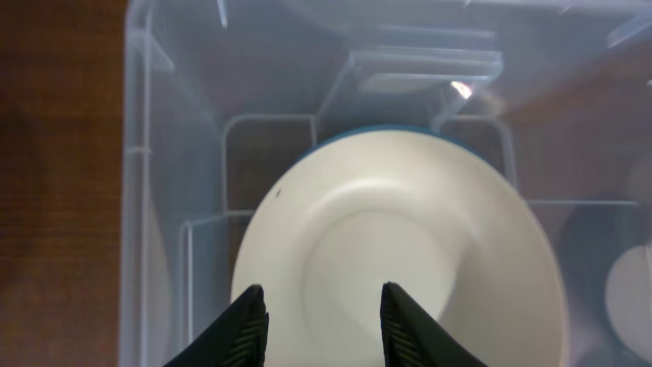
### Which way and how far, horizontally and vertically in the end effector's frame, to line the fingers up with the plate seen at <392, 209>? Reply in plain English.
To center the plate seen at <392, 209> on the tool axis, the gripper moves 4.8 cm right and 5.1 cm down.

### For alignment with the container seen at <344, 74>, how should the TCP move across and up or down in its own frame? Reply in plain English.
The sideways and vertical offset from the gripper's axis to the container seen at <344, 74> is 1.1 cm right and 4.4 cm up.

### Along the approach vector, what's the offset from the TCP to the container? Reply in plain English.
In the pointing direction, the distance still to close between the jaws and the container is 13.7 cm.

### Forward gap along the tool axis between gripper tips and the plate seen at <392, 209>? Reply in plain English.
Measured along the approach axis, the fingertips are short of the plate seen at <392, 209> by 13.9 cm.

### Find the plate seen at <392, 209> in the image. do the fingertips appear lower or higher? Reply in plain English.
In the image, the fingertips appear lower than the plate seen at <392, 209>.

